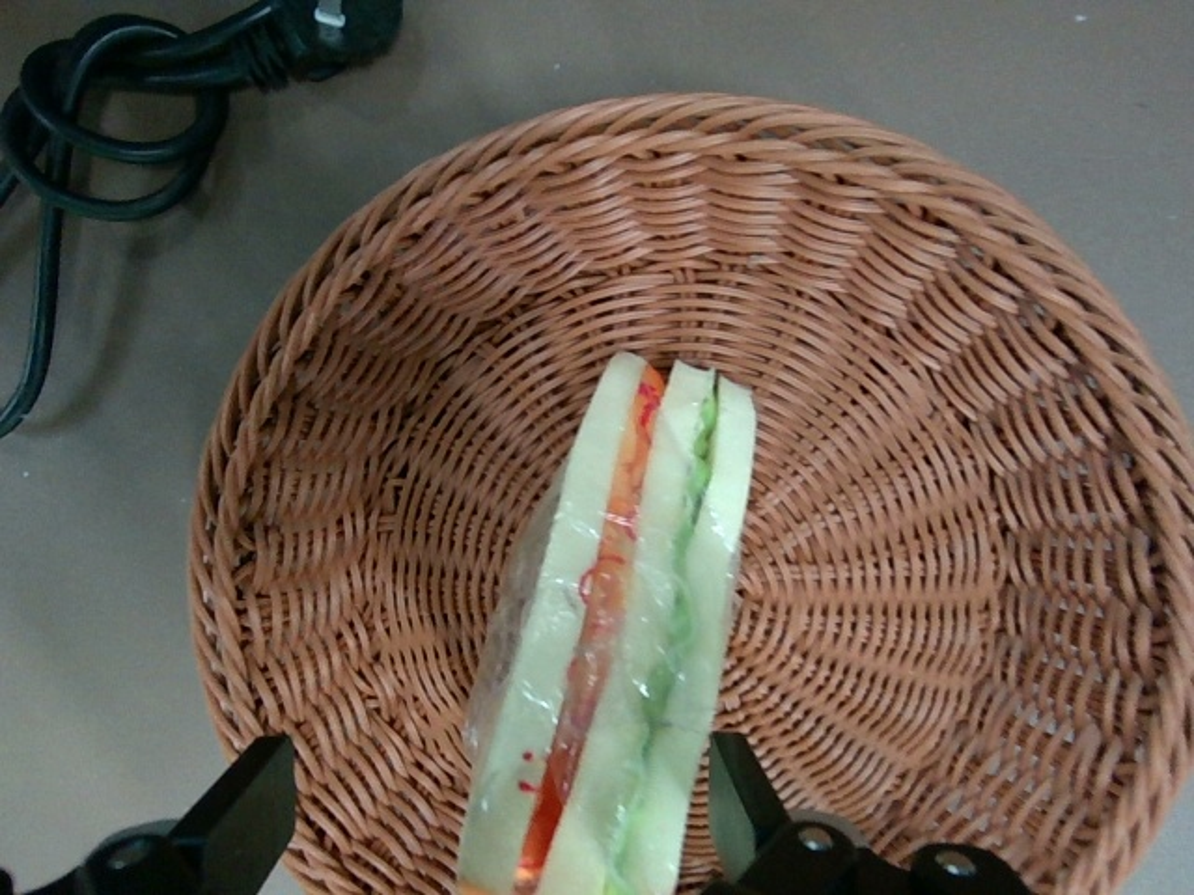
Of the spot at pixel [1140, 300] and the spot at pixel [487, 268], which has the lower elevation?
the spot at pixel [1140, 300]
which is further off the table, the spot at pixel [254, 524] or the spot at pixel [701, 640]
the spot at pixel [701, 640]
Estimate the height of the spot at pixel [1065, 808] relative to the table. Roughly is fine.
4 cm
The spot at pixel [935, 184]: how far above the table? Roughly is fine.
4 cm
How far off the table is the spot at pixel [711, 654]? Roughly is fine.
7 cm
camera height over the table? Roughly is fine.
25 cm
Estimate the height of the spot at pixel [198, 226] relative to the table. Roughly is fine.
0 cm
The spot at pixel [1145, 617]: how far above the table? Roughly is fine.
4 cm
